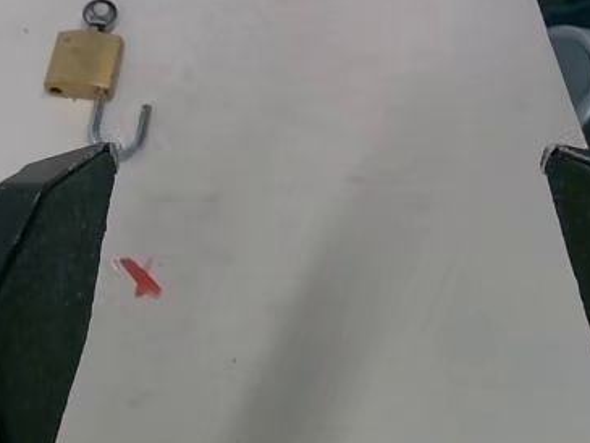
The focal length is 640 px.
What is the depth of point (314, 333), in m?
0.19
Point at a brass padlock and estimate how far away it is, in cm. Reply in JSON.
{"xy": [86, 55], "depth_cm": 21.9}
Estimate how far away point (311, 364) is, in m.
0.18
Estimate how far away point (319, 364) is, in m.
0.18
